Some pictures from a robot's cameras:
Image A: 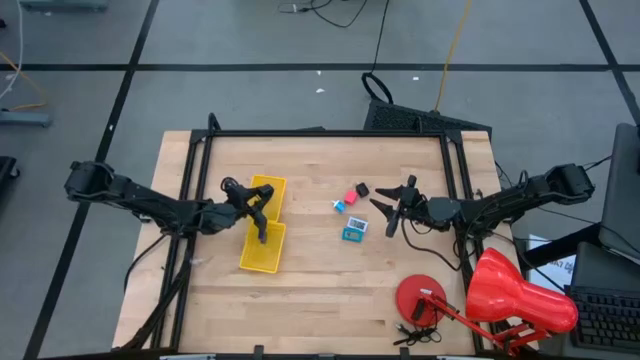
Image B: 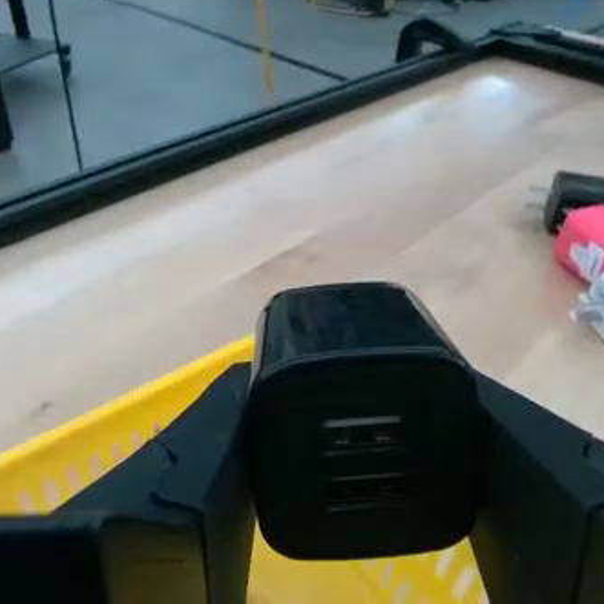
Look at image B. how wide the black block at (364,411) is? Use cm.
3.3 cm
